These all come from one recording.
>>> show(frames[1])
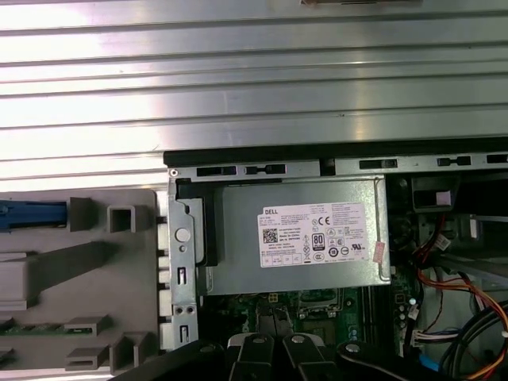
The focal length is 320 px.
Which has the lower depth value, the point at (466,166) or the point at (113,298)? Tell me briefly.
The point at (466,166) sits closer.
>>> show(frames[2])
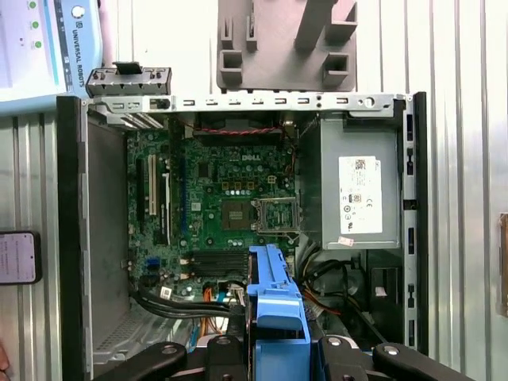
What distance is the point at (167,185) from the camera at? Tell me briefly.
It's about 38.6 cm away.
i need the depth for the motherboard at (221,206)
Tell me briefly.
That's 45.6 cm.
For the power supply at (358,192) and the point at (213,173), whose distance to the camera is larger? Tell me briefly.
The point at (213,173), I'd say.
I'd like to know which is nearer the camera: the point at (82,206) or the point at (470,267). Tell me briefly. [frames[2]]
The point at (82,206), I think.
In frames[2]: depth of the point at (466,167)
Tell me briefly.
Depth: 47.4 cm.
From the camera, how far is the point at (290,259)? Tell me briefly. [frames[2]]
It's about 44.7 cm away.
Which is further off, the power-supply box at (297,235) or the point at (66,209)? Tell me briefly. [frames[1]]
The point at (66,209) is deeper.
